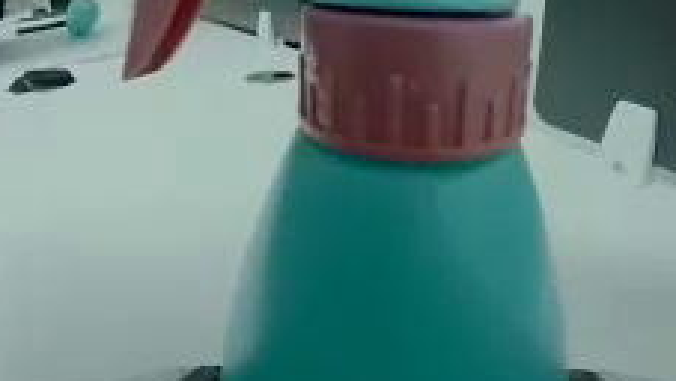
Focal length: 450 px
Input: How wide is the pink collar from the gripper's point of view?
Output: 2.3 cm
Input: So how far away from us is the teal spray bottle in this picture?
Output: 6.8 cm
Input: how long is the pink collar actually, not in the image
Output: 3.9 cm
